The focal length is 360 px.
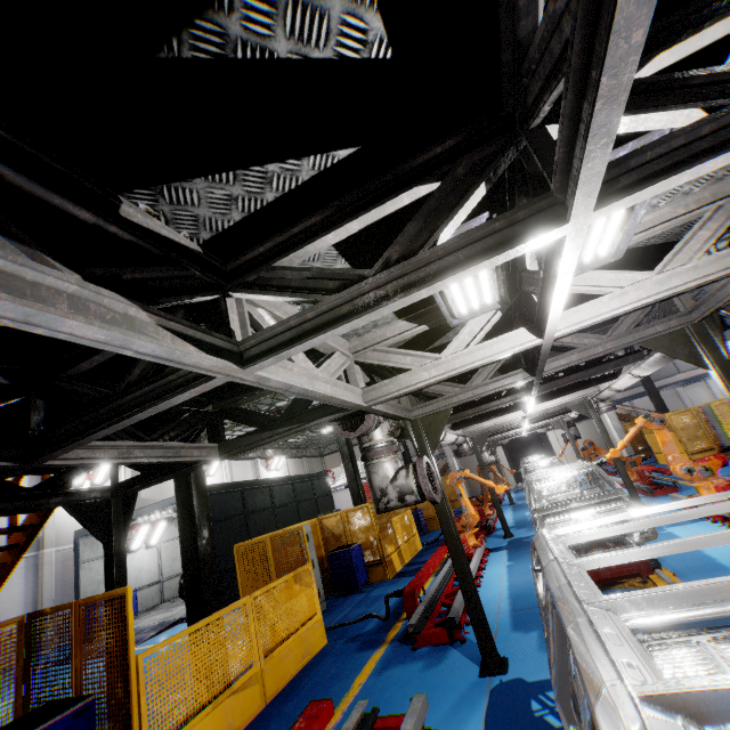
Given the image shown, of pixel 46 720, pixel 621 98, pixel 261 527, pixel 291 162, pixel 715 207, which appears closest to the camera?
pixel 621 98

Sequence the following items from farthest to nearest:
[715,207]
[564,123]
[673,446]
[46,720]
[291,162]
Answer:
[673,446], [46,720], [715,207], [291,162], [564,123]

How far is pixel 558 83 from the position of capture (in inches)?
52.1

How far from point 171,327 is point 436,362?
2.63 m

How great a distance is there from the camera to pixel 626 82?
1.07m

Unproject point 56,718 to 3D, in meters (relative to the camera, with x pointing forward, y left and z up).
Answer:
(3.94, 3.33, -3.81)

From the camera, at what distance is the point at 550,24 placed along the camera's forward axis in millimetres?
1230

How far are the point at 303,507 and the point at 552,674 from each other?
63.7 ft

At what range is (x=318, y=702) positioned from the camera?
12.9ft

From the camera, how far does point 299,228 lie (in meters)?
2.32

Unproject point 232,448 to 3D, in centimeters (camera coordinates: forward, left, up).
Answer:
(459, 167, -106)

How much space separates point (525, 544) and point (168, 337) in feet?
38.1

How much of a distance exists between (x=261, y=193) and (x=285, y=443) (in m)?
35.3

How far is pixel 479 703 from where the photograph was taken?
4.17 meters

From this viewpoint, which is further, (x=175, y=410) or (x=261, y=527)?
(x=261, y=527)

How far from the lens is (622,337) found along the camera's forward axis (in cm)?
500

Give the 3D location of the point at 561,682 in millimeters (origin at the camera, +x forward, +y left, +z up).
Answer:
(1836, -990, -1598)

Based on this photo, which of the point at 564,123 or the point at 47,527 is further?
the point at 47,527

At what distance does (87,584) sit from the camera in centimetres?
1619

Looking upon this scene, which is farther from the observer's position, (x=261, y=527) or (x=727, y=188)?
(x=261, y=527)

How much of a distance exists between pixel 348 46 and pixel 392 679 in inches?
273

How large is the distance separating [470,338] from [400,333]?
0.76 m

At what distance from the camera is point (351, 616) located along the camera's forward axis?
338 inches
